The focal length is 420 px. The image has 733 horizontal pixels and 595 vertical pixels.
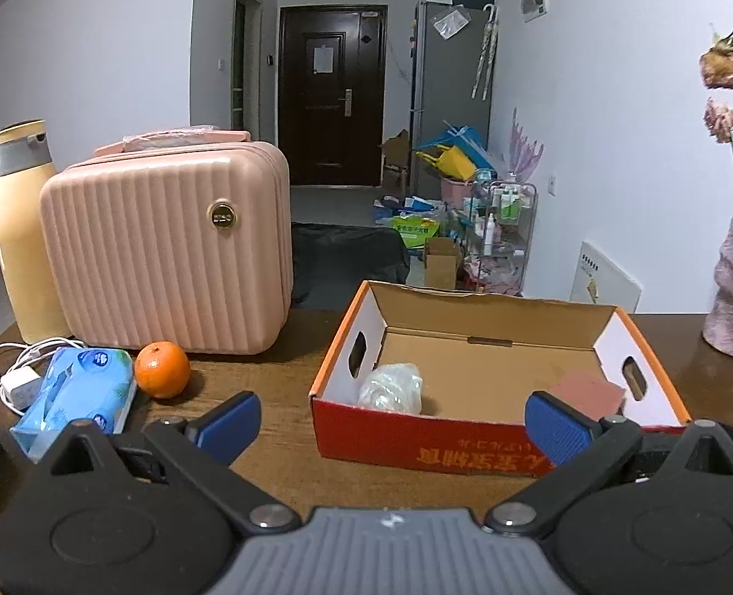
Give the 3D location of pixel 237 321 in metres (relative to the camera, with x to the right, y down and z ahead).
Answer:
(-0.140, 0.026, 0.437)

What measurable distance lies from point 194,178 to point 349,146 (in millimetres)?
4425

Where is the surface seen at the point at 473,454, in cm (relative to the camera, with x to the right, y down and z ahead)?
(8.5, 12.7, 30.9)

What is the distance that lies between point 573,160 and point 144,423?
1.686 m

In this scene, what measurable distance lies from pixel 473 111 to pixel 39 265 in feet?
9.341

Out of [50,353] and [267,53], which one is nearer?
[50,353]

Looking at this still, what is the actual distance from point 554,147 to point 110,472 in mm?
1945

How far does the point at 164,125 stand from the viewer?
2.282 meters

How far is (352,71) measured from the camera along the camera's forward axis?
4096mm

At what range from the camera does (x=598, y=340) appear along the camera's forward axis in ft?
1.571

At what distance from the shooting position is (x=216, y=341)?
0.449 meters

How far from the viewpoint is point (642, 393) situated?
1.153 feet

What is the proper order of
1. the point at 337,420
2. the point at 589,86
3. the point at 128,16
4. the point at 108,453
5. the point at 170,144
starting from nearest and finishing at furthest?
the point at 108,453 → the point at 337,420 → the point at 170,144 → the point at 589,86 → the point at 128,16

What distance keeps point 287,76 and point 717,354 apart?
184.25 inches

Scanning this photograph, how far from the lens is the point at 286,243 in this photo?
0.487m

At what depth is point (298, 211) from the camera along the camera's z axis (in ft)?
12.530

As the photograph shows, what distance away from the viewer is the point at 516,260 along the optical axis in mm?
2047

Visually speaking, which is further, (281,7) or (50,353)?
(281,7)

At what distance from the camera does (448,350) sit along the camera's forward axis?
0.499 meters

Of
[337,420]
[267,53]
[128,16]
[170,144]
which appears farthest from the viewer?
[267,53]

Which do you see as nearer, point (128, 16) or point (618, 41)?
point (618, 41)

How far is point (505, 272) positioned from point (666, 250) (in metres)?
1.170

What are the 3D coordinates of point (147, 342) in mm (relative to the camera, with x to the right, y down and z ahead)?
(-265, 55, 450)
